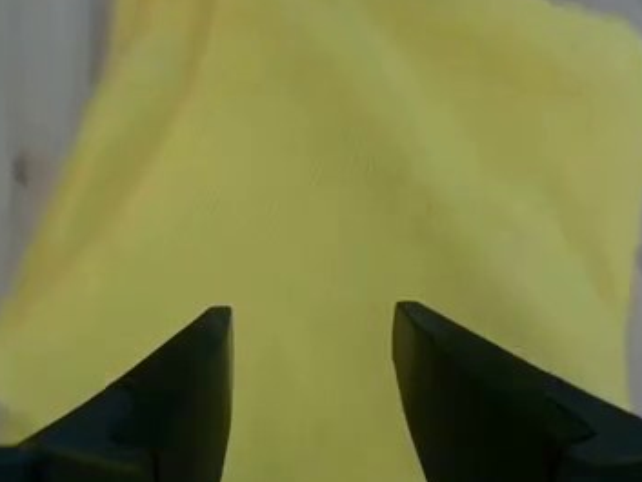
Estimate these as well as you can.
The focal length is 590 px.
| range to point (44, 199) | 18cm. |
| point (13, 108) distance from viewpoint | 19cm. |
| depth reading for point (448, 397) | 8cm. |
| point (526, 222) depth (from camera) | 17cm. |
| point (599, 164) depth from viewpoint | 18cm. |
